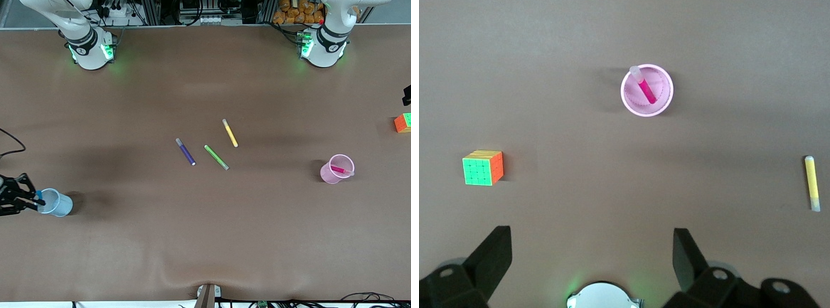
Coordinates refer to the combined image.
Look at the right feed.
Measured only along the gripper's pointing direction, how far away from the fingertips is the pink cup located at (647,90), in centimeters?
It's 35.9 cm.

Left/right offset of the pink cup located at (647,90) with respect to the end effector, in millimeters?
Roughly 79 mm right.

